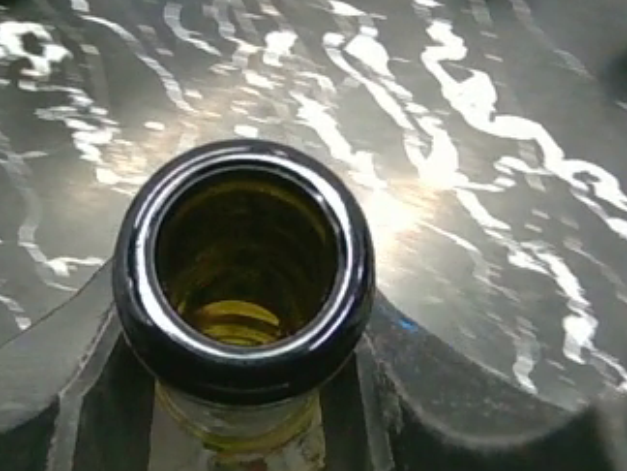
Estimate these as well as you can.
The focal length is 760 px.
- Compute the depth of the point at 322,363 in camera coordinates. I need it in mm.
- About 98 mm
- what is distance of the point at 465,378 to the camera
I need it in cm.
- About 8 cm
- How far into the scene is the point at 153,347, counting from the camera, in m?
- About 0.09 m
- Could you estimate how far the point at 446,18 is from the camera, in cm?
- About 42 cm
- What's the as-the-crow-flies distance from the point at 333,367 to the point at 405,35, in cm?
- About 34 cm
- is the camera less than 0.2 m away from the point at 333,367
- Yes
